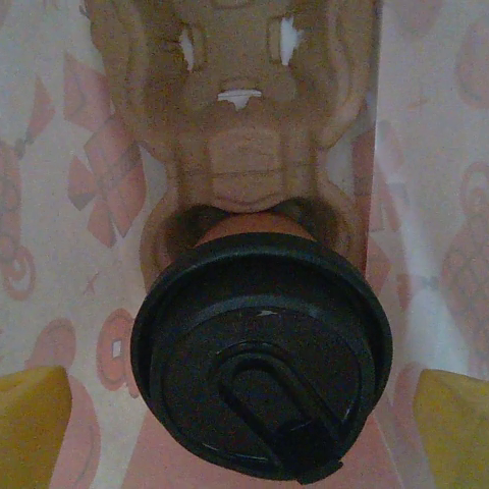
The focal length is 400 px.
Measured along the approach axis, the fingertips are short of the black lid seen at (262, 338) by 2.3 cm.
